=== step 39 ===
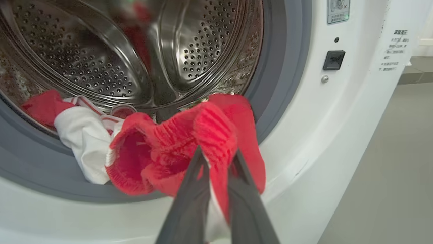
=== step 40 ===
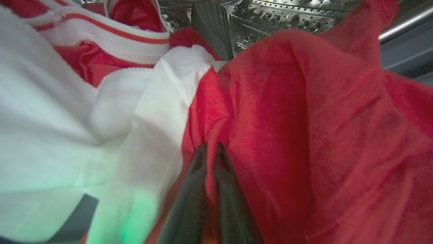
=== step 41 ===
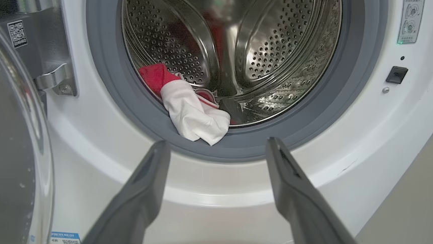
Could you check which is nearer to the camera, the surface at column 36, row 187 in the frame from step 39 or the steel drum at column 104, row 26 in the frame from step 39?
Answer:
That would be the surface at column 36, row 187 in the frame from step 39.
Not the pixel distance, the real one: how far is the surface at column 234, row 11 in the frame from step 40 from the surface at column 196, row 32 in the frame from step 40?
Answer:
8.2 cm or so.
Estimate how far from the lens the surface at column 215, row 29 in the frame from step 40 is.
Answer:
Its depth is about 23.8 cm.
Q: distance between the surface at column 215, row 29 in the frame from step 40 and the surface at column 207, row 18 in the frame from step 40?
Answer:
Somewhere around 2.4 cm.
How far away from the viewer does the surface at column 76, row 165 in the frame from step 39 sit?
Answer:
Approximately 27.8 cm.
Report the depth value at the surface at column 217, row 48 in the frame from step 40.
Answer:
Its depth is about 22.3 cm.
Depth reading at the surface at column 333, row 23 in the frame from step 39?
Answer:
Approximately 22.5 cm.
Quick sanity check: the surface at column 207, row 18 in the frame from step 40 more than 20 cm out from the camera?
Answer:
Yep
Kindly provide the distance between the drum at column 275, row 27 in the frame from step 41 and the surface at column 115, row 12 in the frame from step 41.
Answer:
~41.7 cm
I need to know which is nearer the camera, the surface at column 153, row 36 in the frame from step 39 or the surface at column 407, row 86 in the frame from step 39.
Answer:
The surface at column 153, row 36 in the frame from step 39, I think.
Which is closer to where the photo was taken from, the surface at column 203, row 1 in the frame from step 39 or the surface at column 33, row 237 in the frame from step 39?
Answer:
The surface at column 33, row 237 in the frame from step 39 is nearer.
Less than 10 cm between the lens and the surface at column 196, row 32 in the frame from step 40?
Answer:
Nope
